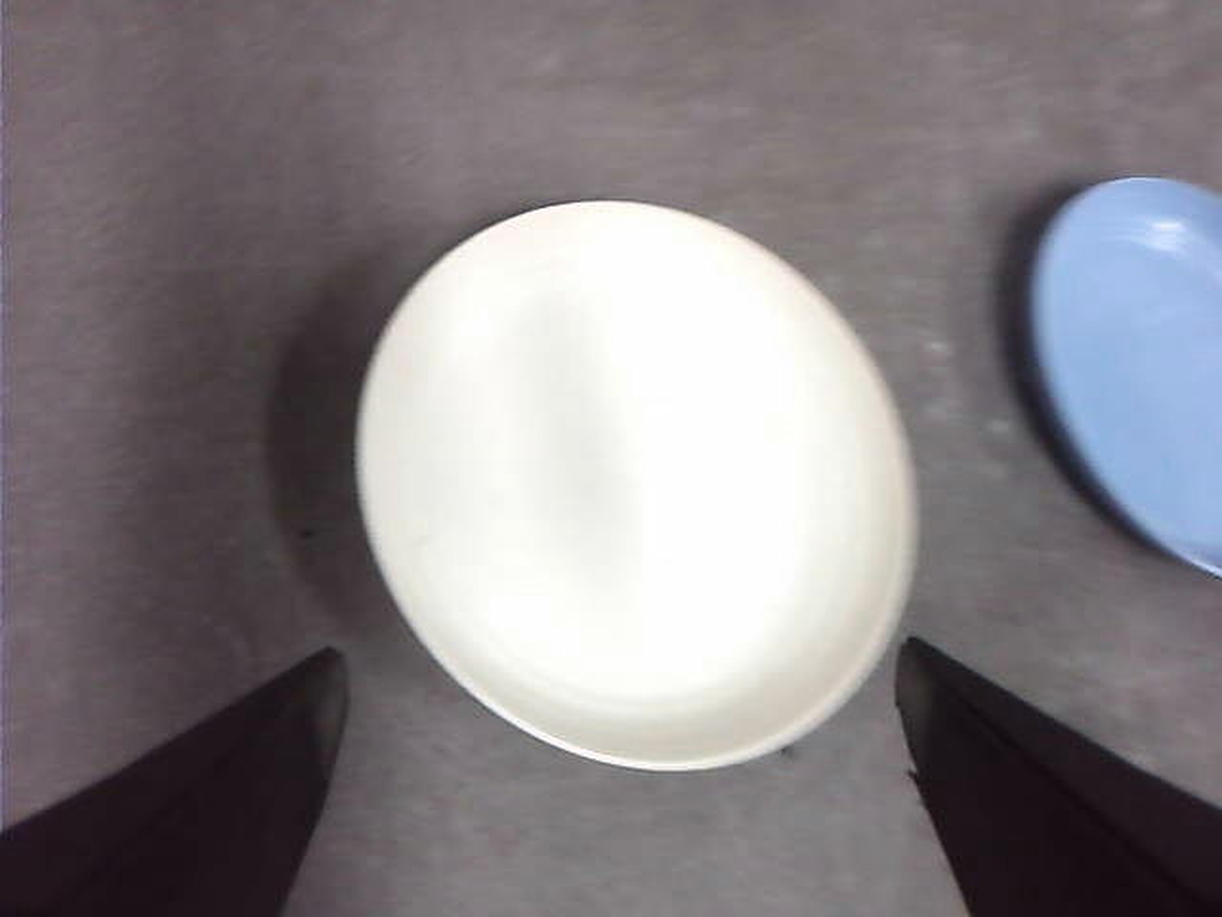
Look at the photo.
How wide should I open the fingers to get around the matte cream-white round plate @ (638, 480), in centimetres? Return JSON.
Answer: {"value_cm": 20.1}
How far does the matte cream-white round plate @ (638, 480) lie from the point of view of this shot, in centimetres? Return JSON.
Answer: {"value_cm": 32.5}
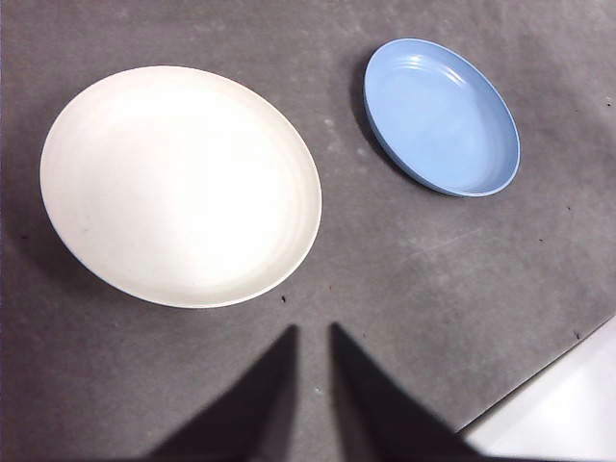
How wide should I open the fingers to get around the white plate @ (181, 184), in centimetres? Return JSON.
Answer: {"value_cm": 19.9}
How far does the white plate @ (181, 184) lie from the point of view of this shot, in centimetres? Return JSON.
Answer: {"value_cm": 34.5}
